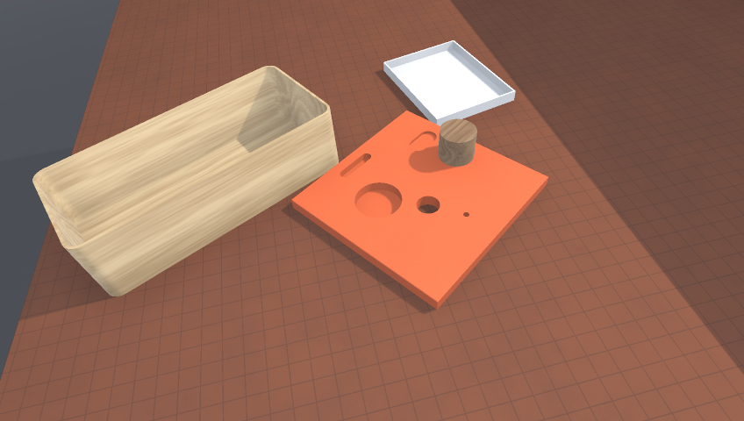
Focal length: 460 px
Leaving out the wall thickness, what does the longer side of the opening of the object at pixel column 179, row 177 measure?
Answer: 9.3 in
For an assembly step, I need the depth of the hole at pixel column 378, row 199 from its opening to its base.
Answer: 0.4 in
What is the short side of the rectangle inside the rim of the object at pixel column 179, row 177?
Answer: 4.2 in
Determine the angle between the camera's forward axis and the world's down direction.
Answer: 41°
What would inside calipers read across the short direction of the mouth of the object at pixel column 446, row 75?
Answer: 3.8 in
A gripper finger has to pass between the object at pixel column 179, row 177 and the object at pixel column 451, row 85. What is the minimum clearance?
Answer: 4.4 in
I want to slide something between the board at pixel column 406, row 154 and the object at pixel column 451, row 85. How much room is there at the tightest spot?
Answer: 0.2 in
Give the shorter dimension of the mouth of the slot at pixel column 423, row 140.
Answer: 0.7 in
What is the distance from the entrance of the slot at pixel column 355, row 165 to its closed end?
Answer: 0.3 in
